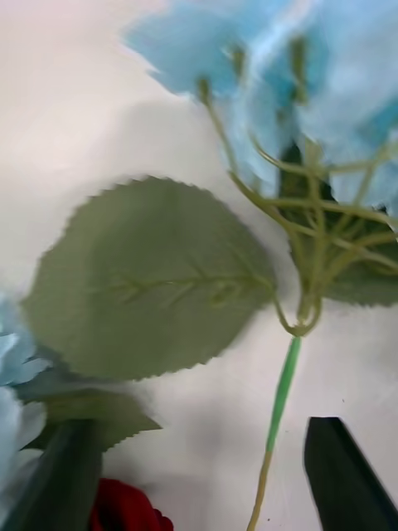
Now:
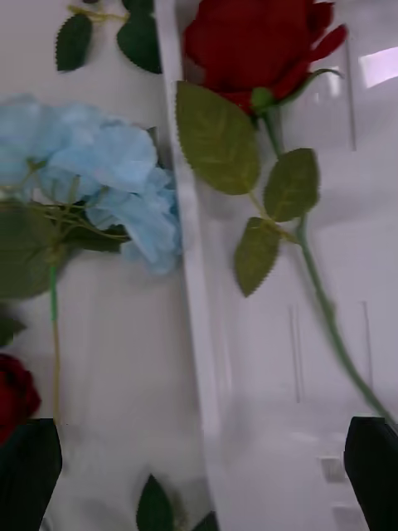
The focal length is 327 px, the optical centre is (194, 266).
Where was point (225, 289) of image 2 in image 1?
out of view
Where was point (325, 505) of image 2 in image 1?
out of view
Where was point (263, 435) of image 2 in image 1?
out of view
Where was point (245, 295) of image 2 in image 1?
out of view
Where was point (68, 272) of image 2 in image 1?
[255, 332]
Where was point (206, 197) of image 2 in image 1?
out of view
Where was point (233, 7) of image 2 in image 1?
out of view
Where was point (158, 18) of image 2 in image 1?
out of view
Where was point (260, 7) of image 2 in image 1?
out of view
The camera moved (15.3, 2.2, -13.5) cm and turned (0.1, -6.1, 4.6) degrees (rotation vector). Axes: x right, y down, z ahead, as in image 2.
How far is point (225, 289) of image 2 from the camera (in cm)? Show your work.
Same point in image 1: out of view, so can't triangulate
Depth ≈ 23.9 cm
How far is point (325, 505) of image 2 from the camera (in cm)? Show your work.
Same point in image 1: out of view, so can't triangulate
Depth ≈ 25.2 cm
